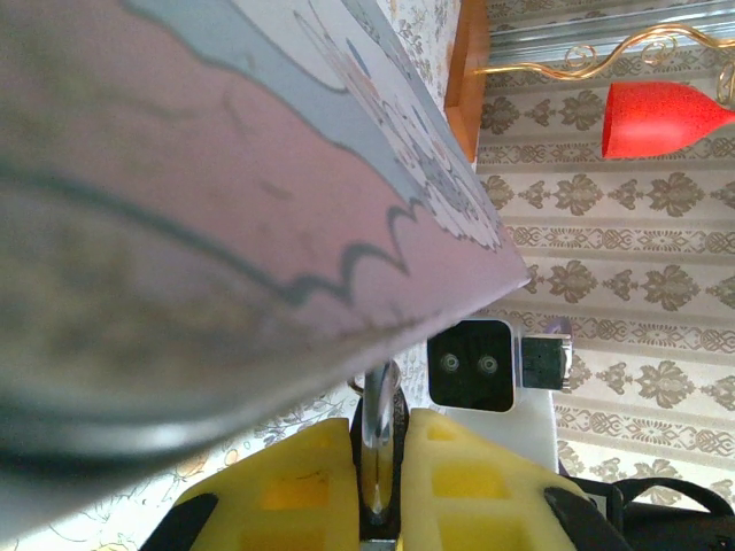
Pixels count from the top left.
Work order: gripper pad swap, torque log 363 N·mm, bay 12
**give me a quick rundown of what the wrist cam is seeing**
A big pink, blue and white printed object fills the left side, very close to the camera, with yellow gripper fingers at the bottom. Behind it are a floral-patterned surface, a white item with a black panel, and a patterned curtain. The view looks turned sideways, with a red lampshade on a gold arm at the upper right.

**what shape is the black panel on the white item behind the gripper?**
It's roughly a square with rounded corners.

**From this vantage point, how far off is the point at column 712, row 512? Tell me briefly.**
21.8 cm, roughly.

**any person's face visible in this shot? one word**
No

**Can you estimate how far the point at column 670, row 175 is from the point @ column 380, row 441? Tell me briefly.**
roughly 76.9 cm

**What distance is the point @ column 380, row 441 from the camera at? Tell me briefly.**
The depth is 7.2 cm.

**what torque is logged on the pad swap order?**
363 N·mm

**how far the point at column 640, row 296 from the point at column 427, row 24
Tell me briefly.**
Around 50.0 cm, point to point.

